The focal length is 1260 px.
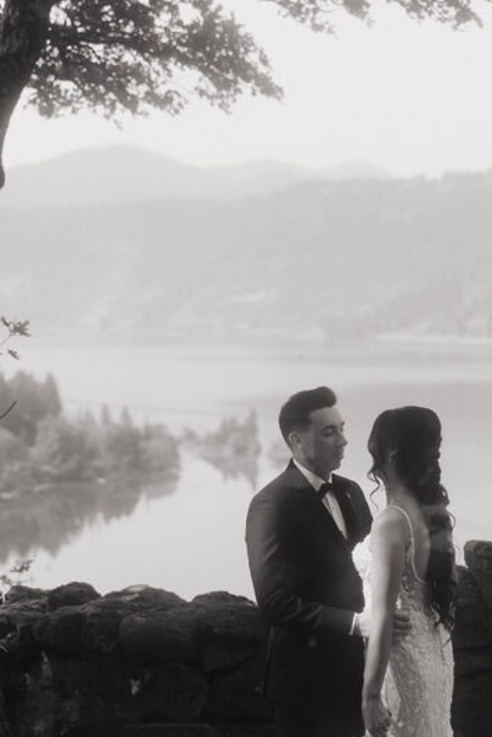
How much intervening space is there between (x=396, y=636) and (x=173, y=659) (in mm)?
1307

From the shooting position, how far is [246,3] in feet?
16.9

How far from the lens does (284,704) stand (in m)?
3.18

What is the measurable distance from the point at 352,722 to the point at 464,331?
2643 mm

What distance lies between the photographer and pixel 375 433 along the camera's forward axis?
2.88m

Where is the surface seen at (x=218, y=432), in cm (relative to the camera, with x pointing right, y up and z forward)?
(-11, -27, 528)

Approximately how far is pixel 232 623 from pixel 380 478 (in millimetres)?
1334

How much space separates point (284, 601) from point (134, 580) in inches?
72.4

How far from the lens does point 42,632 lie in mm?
4267

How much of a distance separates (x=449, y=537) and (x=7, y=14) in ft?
9.07

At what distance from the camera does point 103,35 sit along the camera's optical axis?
204 inches

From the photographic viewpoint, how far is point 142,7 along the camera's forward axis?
204 inches

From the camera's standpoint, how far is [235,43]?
17.0ft

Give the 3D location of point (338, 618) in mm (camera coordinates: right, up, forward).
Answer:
(225, -605, 3059)

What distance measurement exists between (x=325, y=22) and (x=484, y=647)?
259 centimetres

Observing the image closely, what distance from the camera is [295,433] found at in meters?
3.16

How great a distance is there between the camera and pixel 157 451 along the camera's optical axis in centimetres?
538

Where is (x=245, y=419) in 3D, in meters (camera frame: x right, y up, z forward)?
(0.00, -0.21, 5.23)
